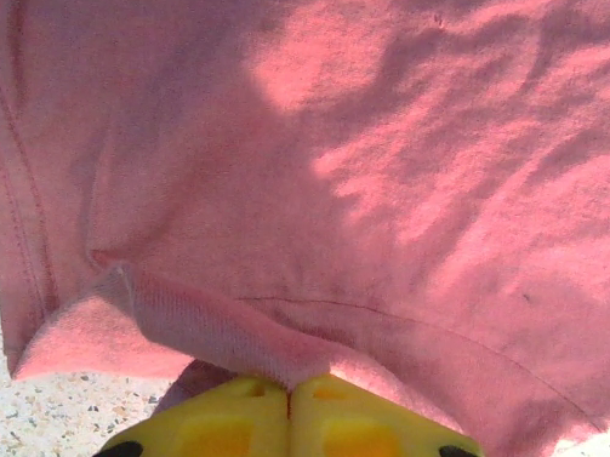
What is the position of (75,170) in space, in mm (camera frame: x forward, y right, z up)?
(156, -78, 20)

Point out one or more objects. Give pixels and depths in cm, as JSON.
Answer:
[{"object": "pink shirt", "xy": [380, 150], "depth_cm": 16.5}]

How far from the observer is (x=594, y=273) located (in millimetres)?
187

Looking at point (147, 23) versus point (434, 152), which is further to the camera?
point (434, 152)

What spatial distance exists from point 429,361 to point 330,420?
12.8 cm

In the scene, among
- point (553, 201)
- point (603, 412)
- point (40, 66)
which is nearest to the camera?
point (40, 66)

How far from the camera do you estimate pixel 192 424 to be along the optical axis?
6.9 cm

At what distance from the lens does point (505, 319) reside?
0.188m

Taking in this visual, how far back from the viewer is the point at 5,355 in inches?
6.73

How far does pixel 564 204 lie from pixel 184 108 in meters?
0.141

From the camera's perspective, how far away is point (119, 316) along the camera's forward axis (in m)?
0.143

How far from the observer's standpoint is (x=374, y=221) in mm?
172

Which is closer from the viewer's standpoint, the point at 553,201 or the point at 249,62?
the point at 249,62

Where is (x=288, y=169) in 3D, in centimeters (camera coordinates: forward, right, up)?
(16.4, -0.6, 2.1)

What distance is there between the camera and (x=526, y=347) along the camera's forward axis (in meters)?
0.193

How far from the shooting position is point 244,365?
8.6 cm

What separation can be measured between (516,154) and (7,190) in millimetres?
177

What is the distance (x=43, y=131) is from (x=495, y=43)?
154 mm
